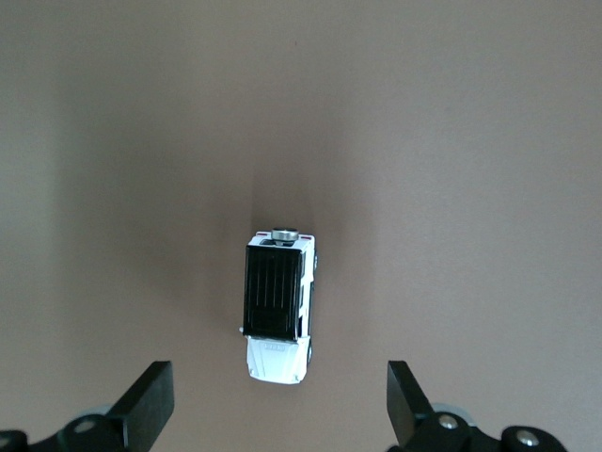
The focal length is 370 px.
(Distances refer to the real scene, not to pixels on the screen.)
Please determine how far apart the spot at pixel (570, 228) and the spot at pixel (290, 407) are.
roughly 11.0 inches
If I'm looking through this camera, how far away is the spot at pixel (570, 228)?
roughly 11.1 inches
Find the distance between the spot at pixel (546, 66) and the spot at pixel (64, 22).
roughly 16.1 inches
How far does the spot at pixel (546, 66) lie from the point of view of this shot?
roughly 10.8 inches
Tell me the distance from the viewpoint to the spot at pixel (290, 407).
roughly 13.1 inches
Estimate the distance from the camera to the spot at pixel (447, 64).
roughly 11.2 inches
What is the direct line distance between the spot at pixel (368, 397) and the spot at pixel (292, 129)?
roughly 9.5 inches
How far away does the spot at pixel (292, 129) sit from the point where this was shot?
roughly 12.1 inches
